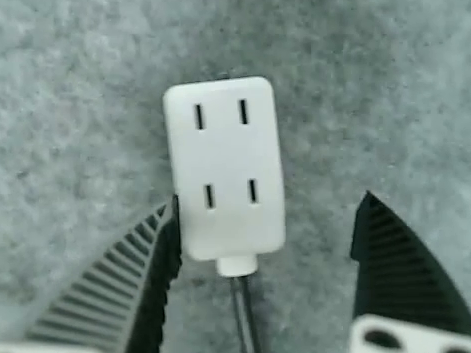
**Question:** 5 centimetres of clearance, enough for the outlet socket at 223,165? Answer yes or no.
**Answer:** Yes.

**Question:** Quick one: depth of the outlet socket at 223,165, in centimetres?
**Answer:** 12.5 centimetres.

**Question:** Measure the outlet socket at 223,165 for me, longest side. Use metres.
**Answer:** 0.057 metres.

